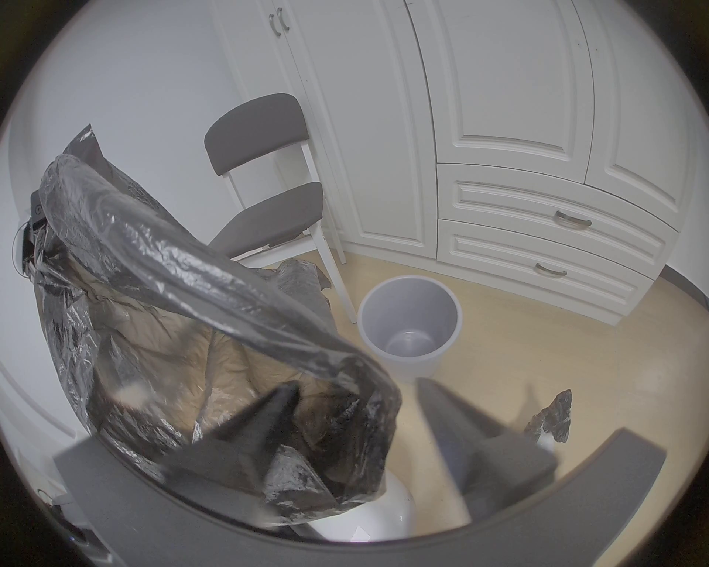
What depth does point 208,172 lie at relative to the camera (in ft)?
2.462

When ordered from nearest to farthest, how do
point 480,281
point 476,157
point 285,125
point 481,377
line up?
point 476,157 → point 481,377 → point 285,125 → point 480,281

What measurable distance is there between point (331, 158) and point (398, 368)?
72.4 centimetres

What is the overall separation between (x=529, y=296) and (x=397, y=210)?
0.588 m

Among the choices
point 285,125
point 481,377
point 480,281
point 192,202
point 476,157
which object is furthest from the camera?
point 192,202

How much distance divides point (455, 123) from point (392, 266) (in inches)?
24.03

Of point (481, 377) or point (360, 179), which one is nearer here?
point (481, 377)

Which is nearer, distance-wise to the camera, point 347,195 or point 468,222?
point 468,222

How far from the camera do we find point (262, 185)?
2.781ft

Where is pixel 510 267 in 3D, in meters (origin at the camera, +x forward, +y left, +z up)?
(0.530, -0.526, 0.056)

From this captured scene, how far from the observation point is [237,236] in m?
0.457

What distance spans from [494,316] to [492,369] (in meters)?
0.191

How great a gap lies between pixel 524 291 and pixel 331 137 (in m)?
0.880

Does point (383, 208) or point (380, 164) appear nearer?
point (380, 164)

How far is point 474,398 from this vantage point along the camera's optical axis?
422 mm

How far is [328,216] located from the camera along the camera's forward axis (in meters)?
0.798

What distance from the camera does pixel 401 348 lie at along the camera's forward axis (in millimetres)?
591

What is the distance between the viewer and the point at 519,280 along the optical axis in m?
0.541

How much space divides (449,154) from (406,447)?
30.61 inches

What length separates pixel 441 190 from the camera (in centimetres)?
51.0

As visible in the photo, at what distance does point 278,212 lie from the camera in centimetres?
50.8

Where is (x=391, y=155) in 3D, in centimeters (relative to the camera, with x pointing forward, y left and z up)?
(51.2, -11.6, 39.4)

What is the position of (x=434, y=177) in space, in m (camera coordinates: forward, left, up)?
(0.492, -0.236, 0.312)
